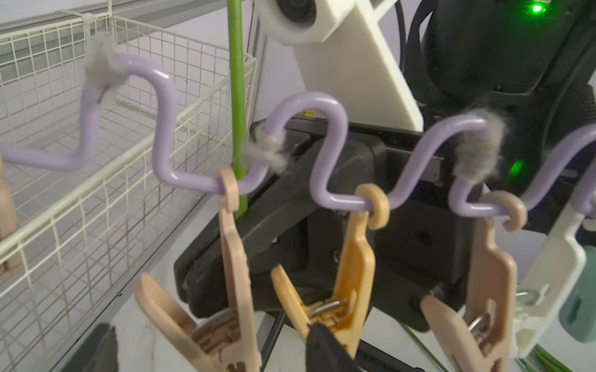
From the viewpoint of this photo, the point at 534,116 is 20.2 centimetres away.
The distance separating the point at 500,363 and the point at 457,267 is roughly 3.2 centimetres.
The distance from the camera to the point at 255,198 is 13.6 centimetres.
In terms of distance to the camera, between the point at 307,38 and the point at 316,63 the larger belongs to the point at 316,63.
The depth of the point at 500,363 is 15.0 centimetres.
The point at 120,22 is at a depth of 28.9 centimetres.
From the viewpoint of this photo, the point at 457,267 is 15.0 centimetres away.
